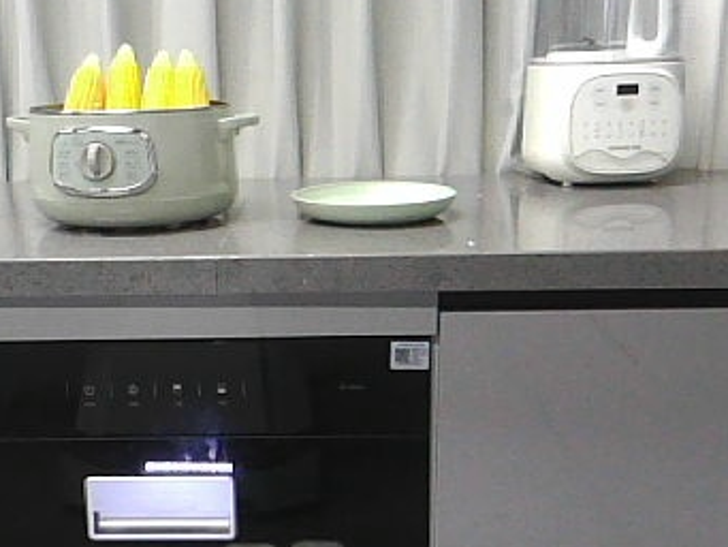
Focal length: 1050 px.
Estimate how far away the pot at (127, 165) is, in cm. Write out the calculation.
Actual span ≈ 23.7 cm
Edges: (31, 167), (234, 164)
Span in the image = √((234 − 31)² + (167 − 164)²) = 203 px
Distance from the camera = focal length × actual span / span in the image = 1050 × 23.7 / 203 = 122.6 cm
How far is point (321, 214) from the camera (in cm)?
126.5
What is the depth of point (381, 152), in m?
1.66
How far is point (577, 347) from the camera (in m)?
1.07
